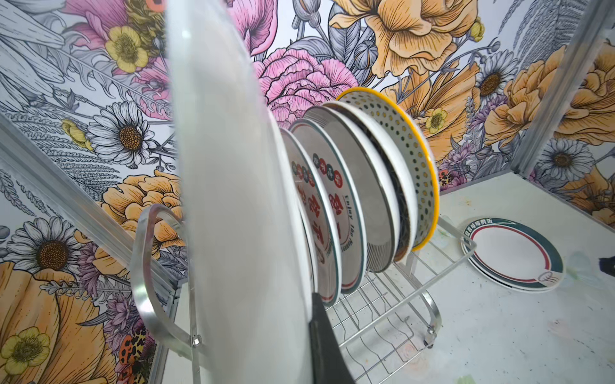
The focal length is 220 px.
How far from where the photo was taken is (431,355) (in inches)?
16.70

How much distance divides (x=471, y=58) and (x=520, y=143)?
396mm

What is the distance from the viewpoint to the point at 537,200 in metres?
0.617

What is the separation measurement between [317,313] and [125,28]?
480mm

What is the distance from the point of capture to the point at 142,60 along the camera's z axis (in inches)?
14.68

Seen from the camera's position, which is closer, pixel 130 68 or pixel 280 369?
pixel 280 369

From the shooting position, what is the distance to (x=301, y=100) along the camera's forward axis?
46.8cm

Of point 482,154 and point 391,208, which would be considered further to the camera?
point 482,154

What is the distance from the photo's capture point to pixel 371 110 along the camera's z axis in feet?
0.722

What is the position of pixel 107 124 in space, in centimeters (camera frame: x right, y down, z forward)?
(-36.8, -11.0, 41.4)

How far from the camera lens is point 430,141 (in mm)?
604

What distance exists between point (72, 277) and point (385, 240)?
0.597 m

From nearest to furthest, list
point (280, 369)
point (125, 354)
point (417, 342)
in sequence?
point (280, 369)
point (417, 342)
point (125, 354)

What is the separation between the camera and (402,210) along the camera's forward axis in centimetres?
19.0

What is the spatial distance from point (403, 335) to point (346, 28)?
23.28 inches

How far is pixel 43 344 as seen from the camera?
362 mm

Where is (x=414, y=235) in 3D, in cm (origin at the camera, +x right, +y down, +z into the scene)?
(10.8, 4.3, 20.2)

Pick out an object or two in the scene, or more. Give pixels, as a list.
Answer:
- raised plate (226, 199)
